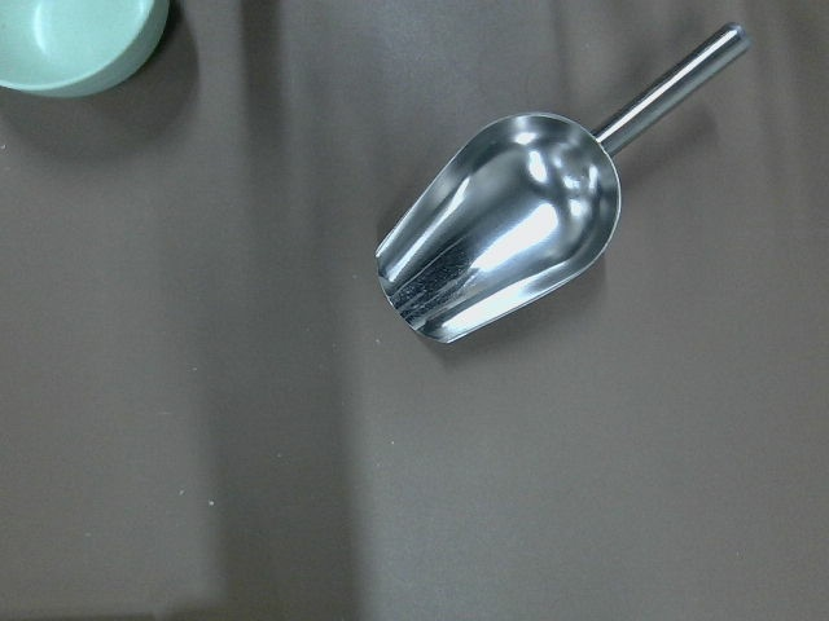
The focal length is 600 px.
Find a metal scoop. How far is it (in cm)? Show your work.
Pixel: (520, 214)
Edge pixels: (516, 117), (617, 218)
Size in pixels = sqrt((617 - 516)^2 + (218 - 117)^2) = 143 px
Real size ≈ 8.0 cm
Distance = focal length * real size / size in pixels = 600 * 8.0 / 143 = 33.6 cm
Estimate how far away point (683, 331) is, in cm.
36.7
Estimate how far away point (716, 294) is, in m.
0.37
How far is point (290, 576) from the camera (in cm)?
36.9
